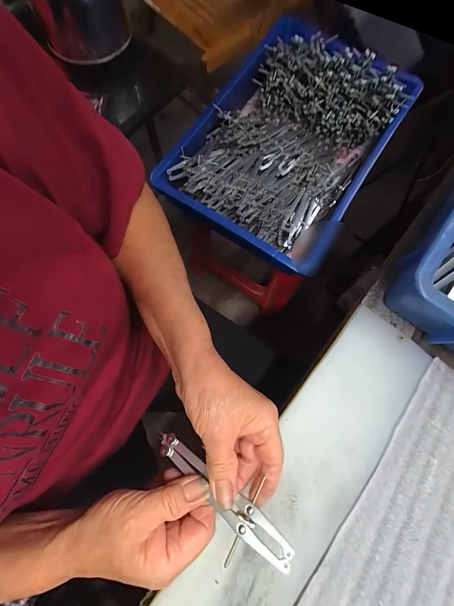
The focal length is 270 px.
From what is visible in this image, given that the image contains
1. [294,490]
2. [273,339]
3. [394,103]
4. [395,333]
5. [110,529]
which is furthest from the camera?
[273,339]

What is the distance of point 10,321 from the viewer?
0.153m

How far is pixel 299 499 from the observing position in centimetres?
24.3

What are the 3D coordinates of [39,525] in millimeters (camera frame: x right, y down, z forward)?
(-146, 173, 214)

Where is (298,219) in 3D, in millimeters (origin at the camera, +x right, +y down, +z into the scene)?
(112, -129, 427)

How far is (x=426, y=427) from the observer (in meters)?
0.263

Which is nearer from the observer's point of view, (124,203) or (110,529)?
(110,529)

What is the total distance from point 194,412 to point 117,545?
9.4cm

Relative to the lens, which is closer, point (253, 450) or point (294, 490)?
point (253, 450)

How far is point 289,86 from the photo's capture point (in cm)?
47.5

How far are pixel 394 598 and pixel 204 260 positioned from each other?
0.880 m

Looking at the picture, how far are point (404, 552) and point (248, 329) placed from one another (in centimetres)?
86.1

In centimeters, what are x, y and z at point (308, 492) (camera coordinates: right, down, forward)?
(7.3, 16.9, 24.5)

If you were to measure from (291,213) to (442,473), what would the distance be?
1.165ft

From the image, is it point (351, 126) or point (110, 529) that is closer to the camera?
point (110, 529)

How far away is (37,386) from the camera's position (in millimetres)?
177

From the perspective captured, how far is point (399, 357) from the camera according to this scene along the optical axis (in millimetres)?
269

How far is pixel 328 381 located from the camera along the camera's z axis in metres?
0.265

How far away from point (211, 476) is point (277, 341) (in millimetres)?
913

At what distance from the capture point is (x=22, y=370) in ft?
0.554

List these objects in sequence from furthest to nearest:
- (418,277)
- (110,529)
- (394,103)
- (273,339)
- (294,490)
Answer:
(273,339) → (394,103) → (294,490) → (418,277) → (110,529)

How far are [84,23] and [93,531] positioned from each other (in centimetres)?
69.7

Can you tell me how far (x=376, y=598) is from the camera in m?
0.234
